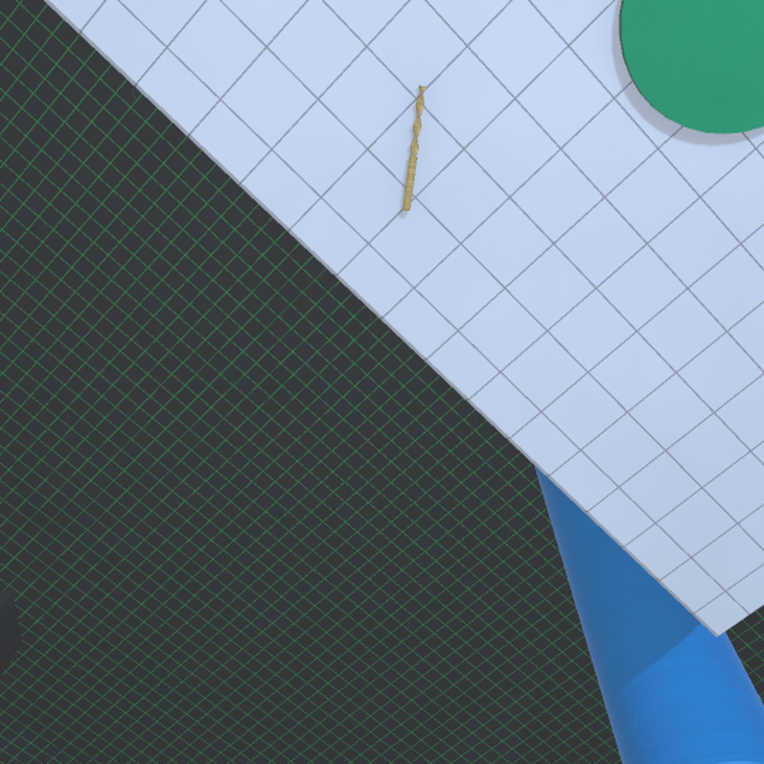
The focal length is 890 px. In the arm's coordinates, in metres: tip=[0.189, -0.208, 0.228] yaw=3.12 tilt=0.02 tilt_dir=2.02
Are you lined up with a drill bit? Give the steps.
Drill bit: at (413, 153)
Where the gripper would land: (417, 157)
Gap right in the image ≈ -0.001 m
Gap up in the image ≈ 0.002 m
Image right, in the arm's axes = (cos(yaw), sin(yaw)) = (cos(3.12), sin(3.12)) = (-1.000, 0.022)
Image up, in the arm's axes = (-sin(yaw), cos(yaw)) = (-0.022, -1.000)
Move = gap right * image right + gap up * image up = -0.001 * (-1.000, 0.022) + 0.002 * (-0.022, -1.000) = (0.001, -0.002) m
New position = tip + move = (0.189, -0.208) + (0.001, -0.002) = (0.190, -0.210) m
Distance to move = sqrt(0.001^2 + (-0.002)^2) = 0.002 m
Lined up (within 0.02 m)? 0.002 < 0.02, so yes
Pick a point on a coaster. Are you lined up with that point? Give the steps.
Coaster: at (733, 57)
Where the gripper would land: (417, 157)
Gap right in the image ≈ 0.120 m
Gap up in the image ≈ 0.037 m
Image right, in the arm's axes = (cos(yaw), sin(yaw)) = (cos(3.12), sin(3.12)) = (-1.000, 0.022)
Image up, in the arm's axes = (-sin(yaw), cos(yaw)) = (-0.022, -1.000)
Move = gap right * image right + gap up * image up = 0.120 * (-1.000, 0.022) + 0.037 * (-0.022, -1.000) = (-0.121, -0.034) m
New position = tip + move = (0.189, -0.208) + (-0.121, -0.034) = (0.068, -0.242) m
Distance to move = sqrt((-0.121)^2 + (-0.034)^2) = 0.126 m
Lined up (within 0.02 m)? 0.126 >= 0.02, so no
